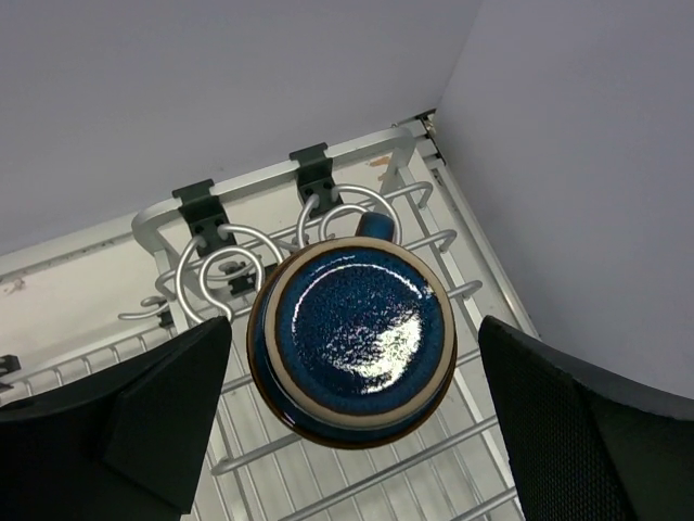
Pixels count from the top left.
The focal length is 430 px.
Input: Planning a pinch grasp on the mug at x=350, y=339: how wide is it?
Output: Roughly 2.4 inches
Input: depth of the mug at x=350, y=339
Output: Roughly 4.6 inches
